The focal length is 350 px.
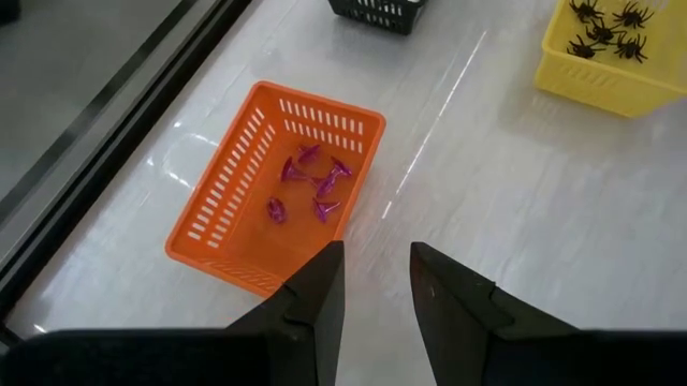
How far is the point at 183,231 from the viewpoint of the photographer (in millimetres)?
248

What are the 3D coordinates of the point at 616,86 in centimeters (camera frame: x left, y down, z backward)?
(-21.2, -8.7, -27.0)

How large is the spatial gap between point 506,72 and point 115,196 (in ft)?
1.275

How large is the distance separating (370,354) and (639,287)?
0.206 m

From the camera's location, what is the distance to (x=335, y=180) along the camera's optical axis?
11.89 inches

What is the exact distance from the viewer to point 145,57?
155.8cm

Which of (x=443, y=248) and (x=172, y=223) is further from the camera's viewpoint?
(x=172, y=223)

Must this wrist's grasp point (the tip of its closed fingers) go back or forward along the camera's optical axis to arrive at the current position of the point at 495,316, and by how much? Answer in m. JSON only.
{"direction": "back", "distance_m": 0.047}

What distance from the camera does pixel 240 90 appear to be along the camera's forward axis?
353mm

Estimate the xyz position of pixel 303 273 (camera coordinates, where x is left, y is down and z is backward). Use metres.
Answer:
(0.010, 0.018, -0.082)

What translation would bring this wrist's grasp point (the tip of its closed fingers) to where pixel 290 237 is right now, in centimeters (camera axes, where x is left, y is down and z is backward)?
(5.7, 1.5, -18.2)

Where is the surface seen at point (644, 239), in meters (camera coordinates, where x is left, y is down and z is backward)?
(-0.232, 0.033, -0.268)

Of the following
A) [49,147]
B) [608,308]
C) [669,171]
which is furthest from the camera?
[49,147]

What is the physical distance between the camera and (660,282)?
0.256 m

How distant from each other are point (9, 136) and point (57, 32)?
573 mm

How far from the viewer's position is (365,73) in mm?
345

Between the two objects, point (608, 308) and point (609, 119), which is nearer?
point (608, 308)

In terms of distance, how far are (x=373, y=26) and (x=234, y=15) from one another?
0.157m

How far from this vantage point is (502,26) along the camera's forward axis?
1.146 ft

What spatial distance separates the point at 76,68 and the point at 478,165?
1.940 metres

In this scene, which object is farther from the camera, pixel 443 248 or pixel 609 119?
pixel 609 119

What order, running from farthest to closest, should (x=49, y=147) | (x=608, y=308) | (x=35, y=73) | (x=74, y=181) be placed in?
1. (x=35, y=73)
2. (x=49, y=147)
3. (x=74, y=181)
4. (x=608, y=308)

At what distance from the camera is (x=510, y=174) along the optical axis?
296mm

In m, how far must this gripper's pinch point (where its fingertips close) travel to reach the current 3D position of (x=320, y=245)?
0.181

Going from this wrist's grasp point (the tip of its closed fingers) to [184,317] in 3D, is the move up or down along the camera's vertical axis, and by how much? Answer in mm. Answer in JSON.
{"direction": "down", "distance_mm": 79}

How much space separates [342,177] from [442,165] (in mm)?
88

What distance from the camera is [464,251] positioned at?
27.8 centimetres
